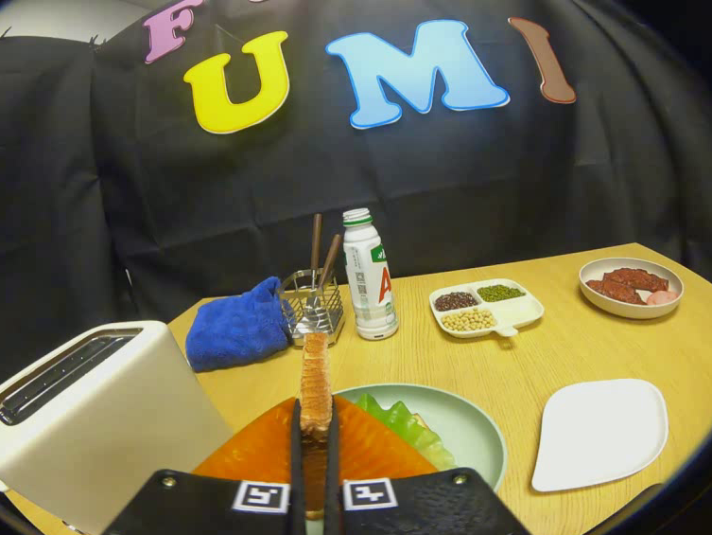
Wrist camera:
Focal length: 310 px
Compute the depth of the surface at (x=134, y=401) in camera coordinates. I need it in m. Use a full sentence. From where the picture was taken, the surface at (x=134, y=401) is about 0.141 m away.
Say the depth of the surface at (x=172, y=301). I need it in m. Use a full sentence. The camera is separated from the surface at (x=172, y=301) by 0.801 m.
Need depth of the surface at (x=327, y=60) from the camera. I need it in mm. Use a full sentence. From the lens, the surface at (x=327, y=60) is about 548 mm away.
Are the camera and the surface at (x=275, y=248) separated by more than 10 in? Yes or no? yes
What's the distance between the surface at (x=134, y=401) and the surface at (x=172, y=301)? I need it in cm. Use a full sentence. A string stretched from the surface at (x=134, y=401) to the surface at (x=172, y=301) would measure 77.4 cm.
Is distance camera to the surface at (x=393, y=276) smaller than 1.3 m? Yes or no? yes
